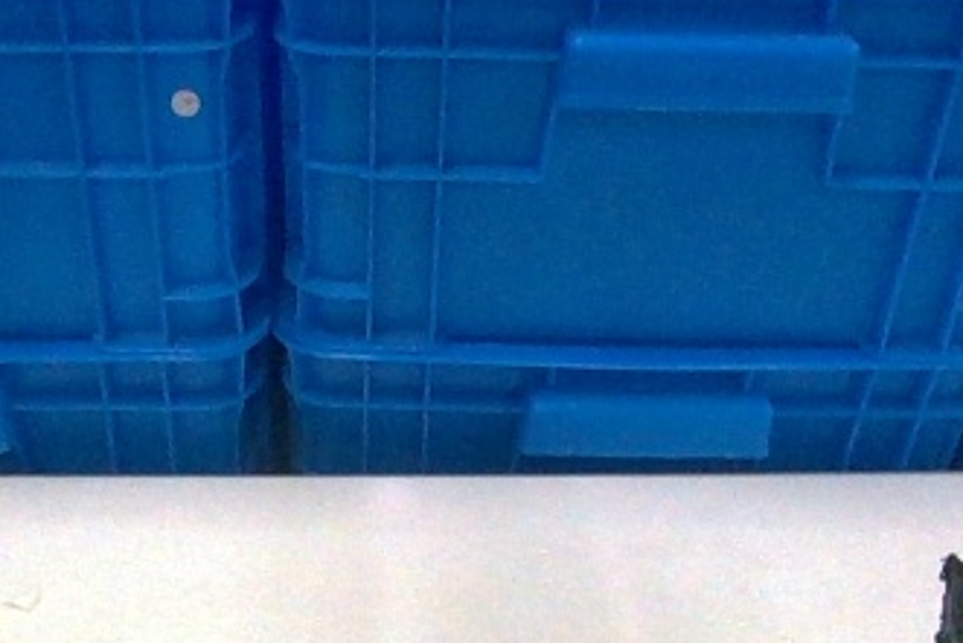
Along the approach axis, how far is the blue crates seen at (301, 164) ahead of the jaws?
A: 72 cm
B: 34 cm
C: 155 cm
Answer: B
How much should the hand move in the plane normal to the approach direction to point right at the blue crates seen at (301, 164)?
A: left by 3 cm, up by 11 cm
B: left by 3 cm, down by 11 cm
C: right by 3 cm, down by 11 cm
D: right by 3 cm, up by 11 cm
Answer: B
